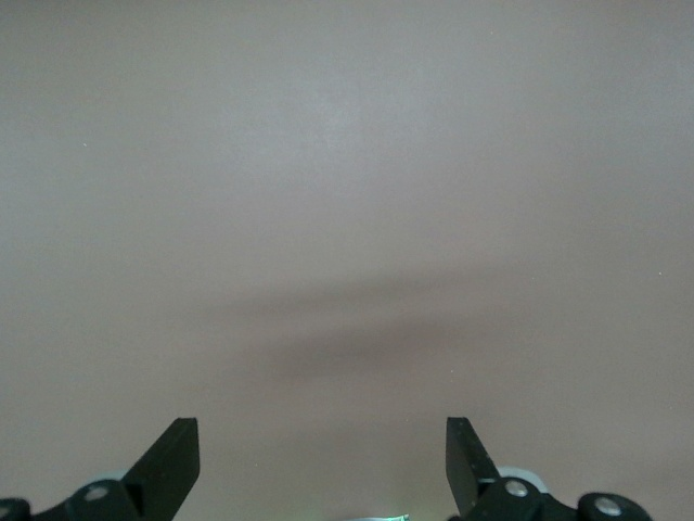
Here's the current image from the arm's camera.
Point [678, 90] is less than 0.9m from camera, true? Write 1 for yes and 0 for no. 1
How much is the distance from point [586, 68] to point [601, 429], in meters? Approx. 0.539m.
how far away is point [187, 121] from the camera in this shot
Report lengths in meters. Approx. 0.566m.
Find the distance between point [294, 119] and the camera. Report lengths in meters. Approx. 0.568m.
